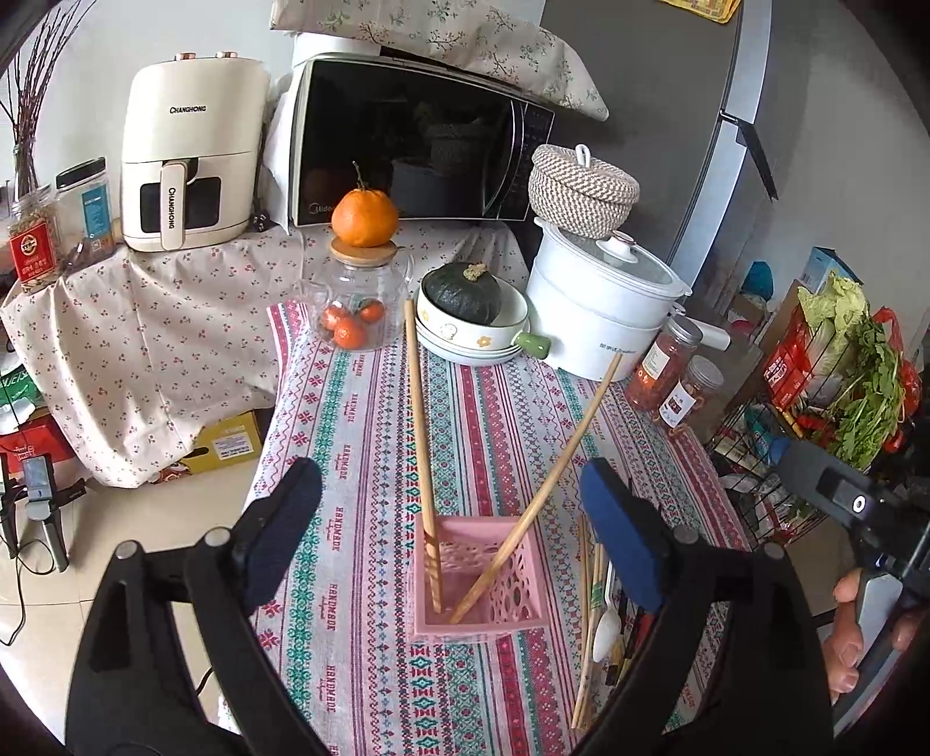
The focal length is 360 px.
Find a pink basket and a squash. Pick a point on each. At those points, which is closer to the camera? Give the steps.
Pink basket: pixel (515, 602), depth ≈ 19.6 cm
Squash: pixel (463, 289), depth ≈ 43.5 cm
Depths: 19.6 < 43.5
Closer to the camera: pink basket
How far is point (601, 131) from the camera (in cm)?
62.1
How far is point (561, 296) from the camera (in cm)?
45.4
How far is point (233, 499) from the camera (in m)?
0.546
